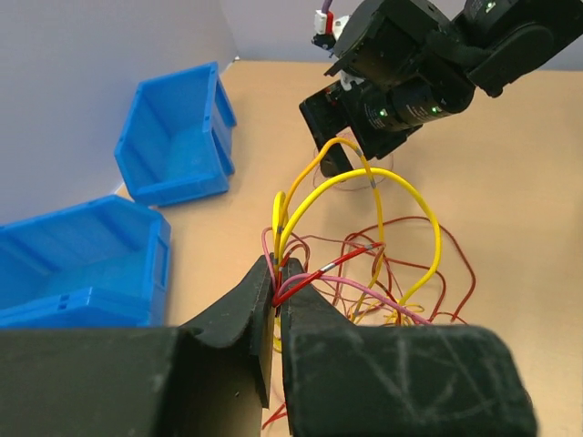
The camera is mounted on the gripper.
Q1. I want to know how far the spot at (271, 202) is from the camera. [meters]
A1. 0.546 meters

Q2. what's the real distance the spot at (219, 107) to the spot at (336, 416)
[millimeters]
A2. 652 millimeters

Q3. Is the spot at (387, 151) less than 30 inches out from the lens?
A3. Yes

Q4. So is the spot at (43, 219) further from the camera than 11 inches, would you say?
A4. Yes

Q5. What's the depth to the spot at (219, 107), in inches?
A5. 24.7 inches

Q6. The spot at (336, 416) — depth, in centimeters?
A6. 2.9 centimeters

